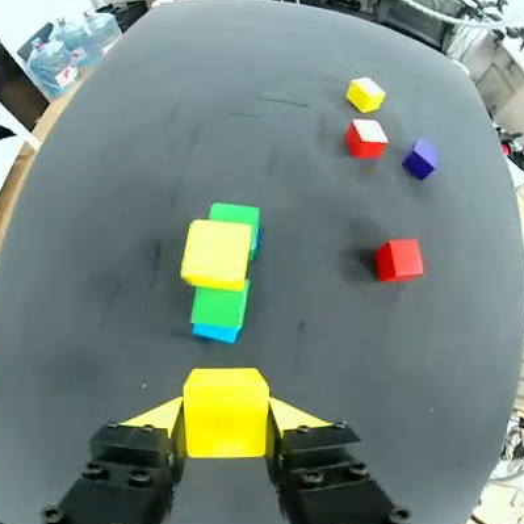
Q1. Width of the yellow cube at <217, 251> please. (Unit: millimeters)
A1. Around 32 millimeters across.

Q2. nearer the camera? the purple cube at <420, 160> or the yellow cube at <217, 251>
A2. the yellow cube

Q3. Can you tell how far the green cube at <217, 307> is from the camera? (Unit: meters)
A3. 0.165 meters or so.

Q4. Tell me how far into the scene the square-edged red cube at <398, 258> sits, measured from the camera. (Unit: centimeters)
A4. Close to 18.9 centimeters.

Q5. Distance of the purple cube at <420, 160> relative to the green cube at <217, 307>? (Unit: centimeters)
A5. Around 25.6 centimeters.

